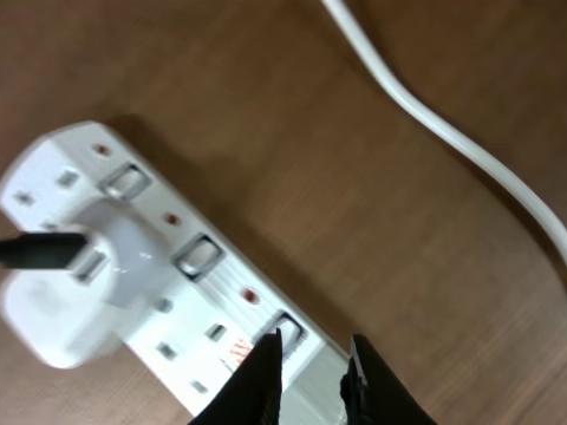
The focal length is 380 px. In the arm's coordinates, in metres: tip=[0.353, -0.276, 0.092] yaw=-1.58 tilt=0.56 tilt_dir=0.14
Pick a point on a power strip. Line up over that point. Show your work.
Power strip: at (162, 291)
Going straight down, the gripper lands at: (334, 304)
Offset right in the image: about -0.078 m
Offset up in the image: about 0.008 m
Image right, in the arm's axes = (cos(yaw), sin(yaw)) = (cos(-1.58), sin(-1.58)) = (-0.009, -1.000)
Image up, in the arm's axes = (-sin(yaw), cos(yaw)) = (1.000, -0.009)
Move = offset right * image right + offset up * image up = -0.078 * (-0.009, -1.000) + 0.008 * (1.000, -0.009) = (0.009, 0.078) m
Goal = tip + move = (0.353, -0.276) + (0.009, 0.078) = (0.362, -0.198) m
Distance to move = sqrt(0.009^2 + 0.078^2) = 0.079 m
Already lined up (within 0.02 m)? 0.079 >= 0.02, so no
